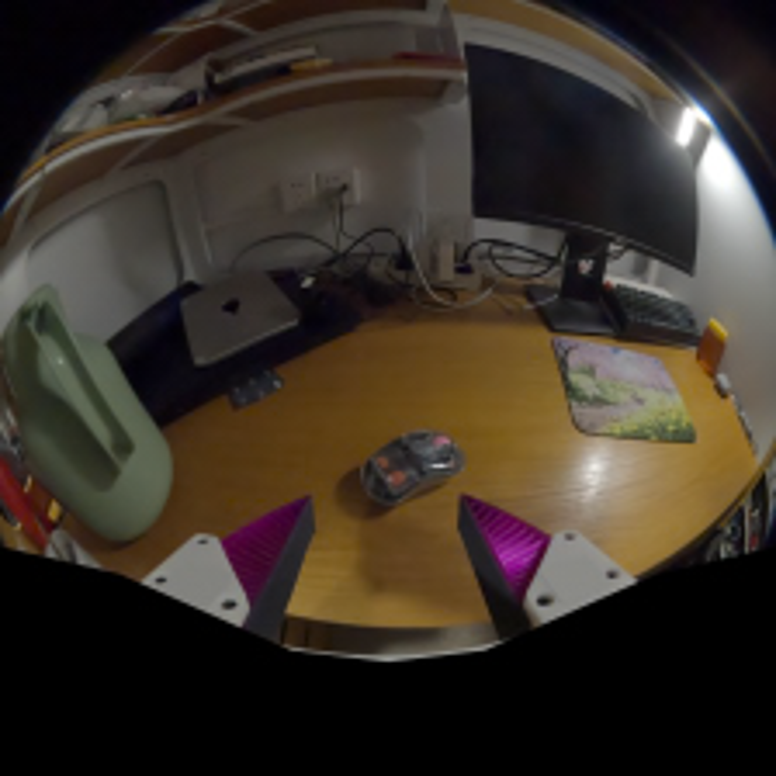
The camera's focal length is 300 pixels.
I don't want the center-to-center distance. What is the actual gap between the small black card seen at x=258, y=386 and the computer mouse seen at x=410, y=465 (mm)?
182
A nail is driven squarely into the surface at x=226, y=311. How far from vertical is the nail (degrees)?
8
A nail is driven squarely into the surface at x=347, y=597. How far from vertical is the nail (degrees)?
0
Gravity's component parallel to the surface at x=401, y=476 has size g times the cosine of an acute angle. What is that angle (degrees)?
76
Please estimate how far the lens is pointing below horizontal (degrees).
42
